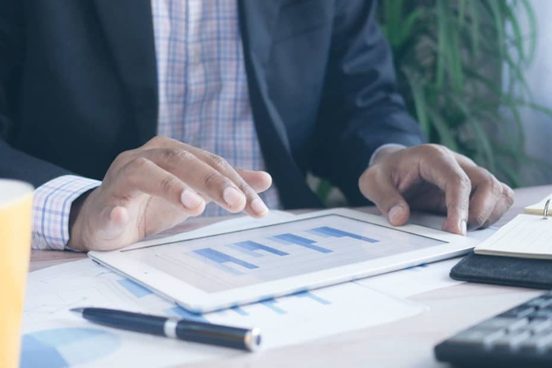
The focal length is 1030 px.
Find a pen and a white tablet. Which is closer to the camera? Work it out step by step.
Pen: at (174, 327), depth: about 61.6 cm
White tablet: at (278, 256), depth: about 76.9 cm
Compare the depths: 61.6 < 76.9
Closer to the camera: pen
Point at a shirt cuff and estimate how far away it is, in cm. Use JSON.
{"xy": [56, 209], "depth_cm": 87.3}
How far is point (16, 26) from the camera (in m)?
1.134
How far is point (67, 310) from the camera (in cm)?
67.4
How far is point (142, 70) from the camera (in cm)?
111.6
